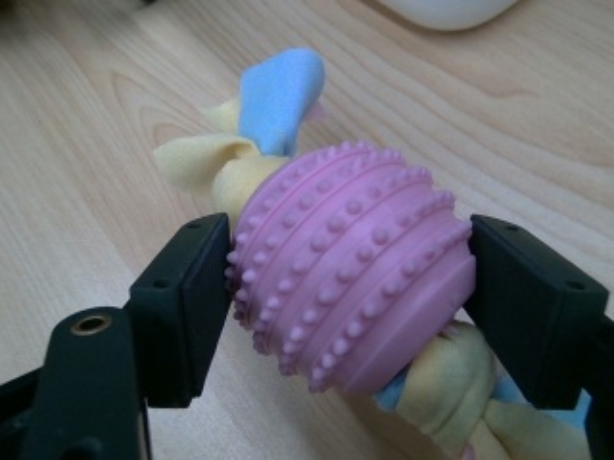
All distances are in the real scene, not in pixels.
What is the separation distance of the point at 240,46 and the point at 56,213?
0.383 feet

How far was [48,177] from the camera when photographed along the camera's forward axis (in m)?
0.191

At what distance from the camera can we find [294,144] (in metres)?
0.126

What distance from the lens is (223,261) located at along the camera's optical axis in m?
0.096

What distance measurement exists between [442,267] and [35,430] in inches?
2.73

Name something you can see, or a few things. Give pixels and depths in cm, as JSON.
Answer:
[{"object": "pink studded ball toy", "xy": [354, 263], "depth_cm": 7.9}]

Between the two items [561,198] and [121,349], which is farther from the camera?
[561,198]

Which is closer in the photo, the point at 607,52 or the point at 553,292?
the point at 553,292

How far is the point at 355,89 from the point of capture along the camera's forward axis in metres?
0.189

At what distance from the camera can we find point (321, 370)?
81 millimetres

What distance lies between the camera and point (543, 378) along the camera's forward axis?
7.1cm

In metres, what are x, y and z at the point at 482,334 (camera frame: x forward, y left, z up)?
(0.088, -0.038, -0.022)

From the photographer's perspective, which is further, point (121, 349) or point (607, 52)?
point (607, 52)

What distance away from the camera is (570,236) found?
14.8cm

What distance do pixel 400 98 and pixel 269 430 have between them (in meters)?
0.142

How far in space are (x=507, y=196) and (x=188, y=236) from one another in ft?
0.404

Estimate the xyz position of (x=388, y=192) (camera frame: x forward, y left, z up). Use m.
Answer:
(0.085, -0.017, 0.008)

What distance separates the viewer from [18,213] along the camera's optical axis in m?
0.184
